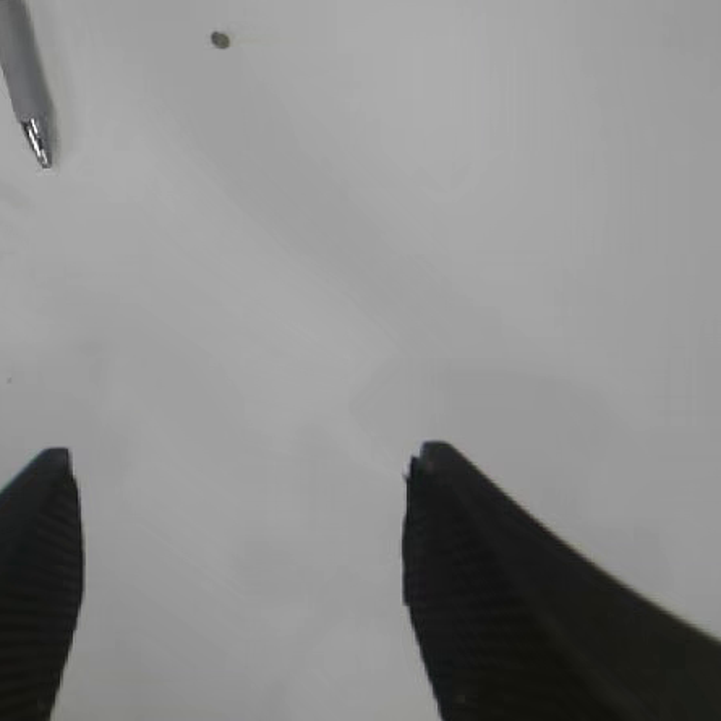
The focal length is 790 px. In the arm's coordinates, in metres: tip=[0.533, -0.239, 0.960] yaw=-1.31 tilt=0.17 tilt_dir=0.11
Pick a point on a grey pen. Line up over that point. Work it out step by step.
Grey pen: pixel (20, 33)
Going straight down, the gripper lands at: (219, 251)
Error right in the image ≈ -0.064 m
Error up in the image ≈ 0.073 m
Image right, in the arm's axes = (cos(yaw), sin(yaw)) = (cos(-1.31), sin(-1.31)) = (0.258, -0.966)
Image up, in the arm's axes = (-sin(yaw), cos(yaw)) = (0.966, 0.258)
Move = error right × image right + error up × image up = -0.064 × (0.258, -0.966) + 0.073 × (0.966, 0.258) = (0.054, 0.081) m
Target = tip + move = (0.533, -0.239) + (0.054, 0.081) = (0.587, -0.158) m
Length of the move = √(0.054² + 0.081²) = 0.097 m
Lined up already (within 0.02 m)? 0.097 ≥ 0.02, so no
